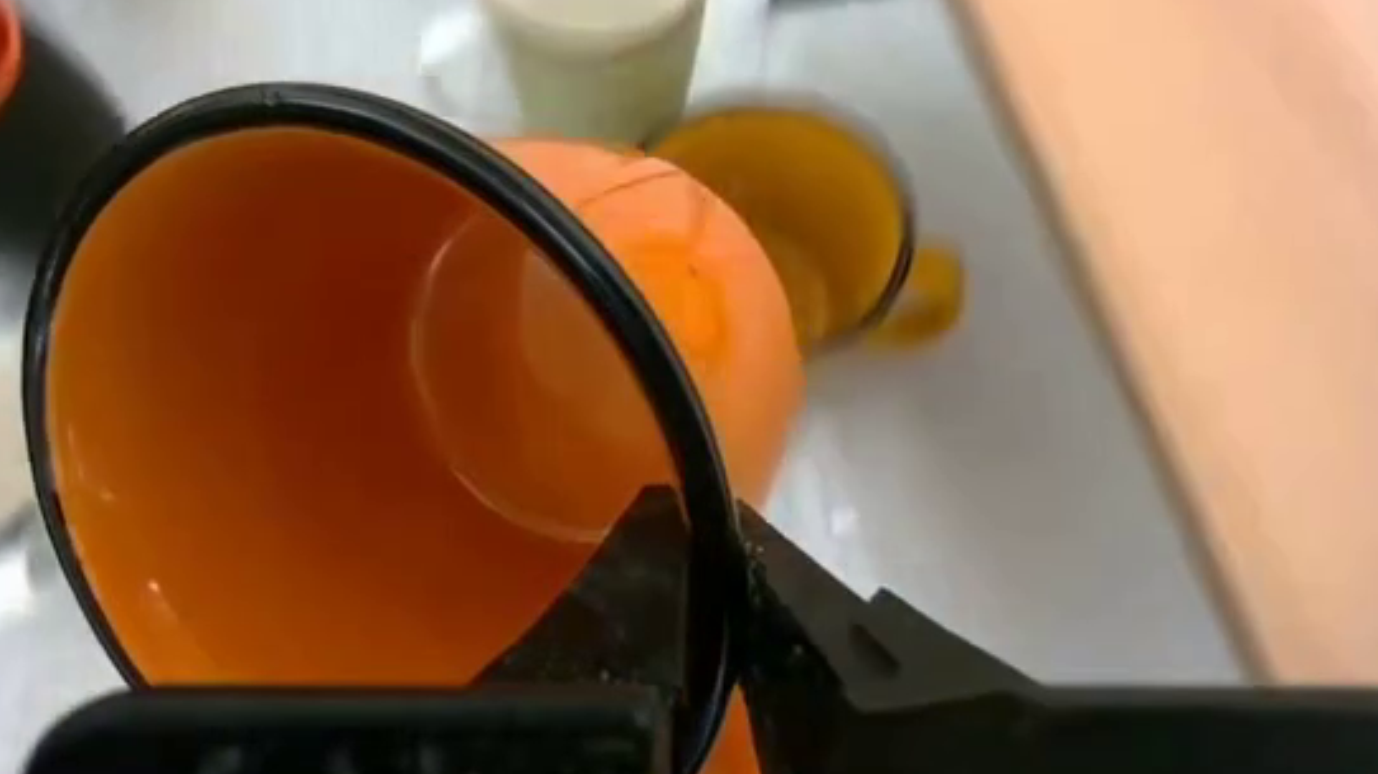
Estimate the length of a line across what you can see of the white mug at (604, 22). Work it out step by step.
Actual size ≈ 8.8 cm
Edge pixels: (478, 9), (700, 33)
Size in pixels = sqrt((700 - 478)^2 + (33 - 9)^2) = 223 px
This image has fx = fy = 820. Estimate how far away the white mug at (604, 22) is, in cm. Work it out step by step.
Distance = focal length * actual size / size in pixels = 820 * 8.8 / 223 = 32.4 cm
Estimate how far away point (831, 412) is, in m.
0.379
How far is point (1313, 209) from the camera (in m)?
0.236
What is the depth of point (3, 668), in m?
0.350
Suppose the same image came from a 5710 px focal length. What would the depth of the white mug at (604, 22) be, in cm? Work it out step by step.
Distance = focal length * actual size / size in pixels = 5710 * 8.8 / 223 = 225.3 cm
